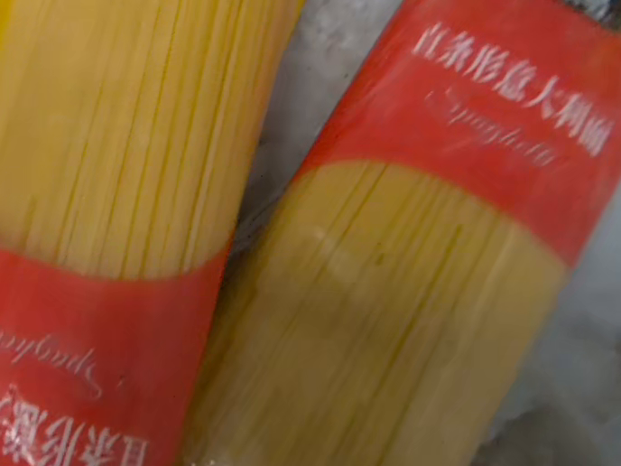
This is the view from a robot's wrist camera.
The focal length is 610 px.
(1) which one is more distant the surface at (402, 377) or the surface at (123, 144)
Solution: surface at (402, 377)
(2) Check whether the distance from the camera to the surface at (117, 257) is below 4 in. (Y/N)
Solution: N
(3) Between the surface at (477, 209) and the surface at (294, 55), how much farther out is the latter, in inches? Digits only.
Solution: 1.3
(4) Looking at this photo, what's the depth of the surface at (499, 425), in inches? Digits only.
Solution: 8.5
